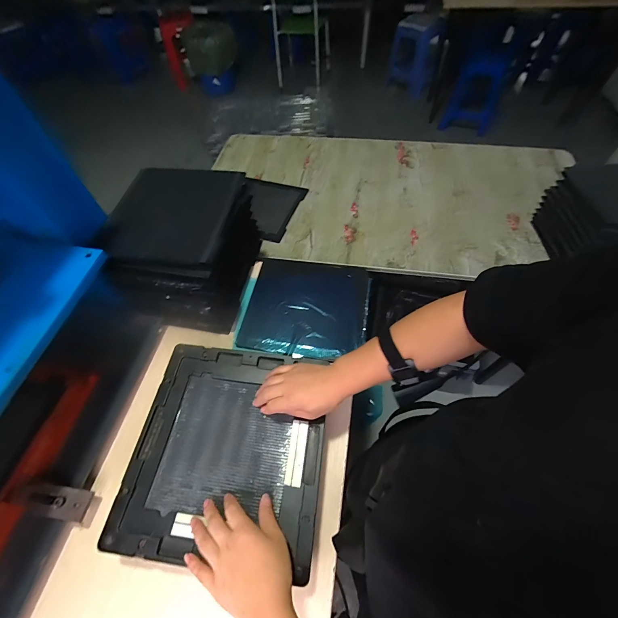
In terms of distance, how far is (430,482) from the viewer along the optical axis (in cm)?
31.8

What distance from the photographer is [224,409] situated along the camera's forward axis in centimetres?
48.7

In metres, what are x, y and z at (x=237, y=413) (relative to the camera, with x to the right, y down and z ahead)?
(-0.113, 0.165, 0.484)

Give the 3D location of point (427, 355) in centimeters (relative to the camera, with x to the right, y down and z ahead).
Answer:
(15.7, 6.2, 40.7)

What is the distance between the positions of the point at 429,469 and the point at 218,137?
125.6 cm

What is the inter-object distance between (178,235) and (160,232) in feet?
0.13

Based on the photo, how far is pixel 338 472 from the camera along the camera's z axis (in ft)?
1.60

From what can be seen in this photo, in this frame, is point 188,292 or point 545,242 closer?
point 188,292

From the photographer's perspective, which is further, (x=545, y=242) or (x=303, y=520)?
(x=545, y=242)

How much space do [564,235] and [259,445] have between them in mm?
878

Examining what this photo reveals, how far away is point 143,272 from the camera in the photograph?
52.2 centimetres

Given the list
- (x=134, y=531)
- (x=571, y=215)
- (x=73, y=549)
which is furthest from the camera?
(x=571, y=215)

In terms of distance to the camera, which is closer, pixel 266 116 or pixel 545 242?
pixel 545 242

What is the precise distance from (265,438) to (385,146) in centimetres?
101.7

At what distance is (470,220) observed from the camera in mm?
882

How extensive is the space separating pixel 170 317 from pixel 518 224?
3.008ft

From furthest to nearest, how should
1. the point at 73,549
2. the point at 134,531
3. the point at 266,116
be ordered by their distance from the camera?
the point at 266,116, the point at 73,549, the point at 134,531

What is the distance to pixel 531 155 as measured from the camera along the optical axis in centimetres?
101.3

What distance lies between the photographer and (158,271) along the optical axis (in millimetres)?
511

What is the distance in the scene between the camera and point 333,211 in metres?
0.89

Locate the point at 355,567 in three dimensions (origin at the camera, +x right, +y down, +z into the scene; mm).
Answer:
(49, 276, 329)

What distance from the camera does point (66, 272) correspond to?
430 mm

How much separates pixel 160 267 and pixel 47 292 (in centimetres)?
14.9
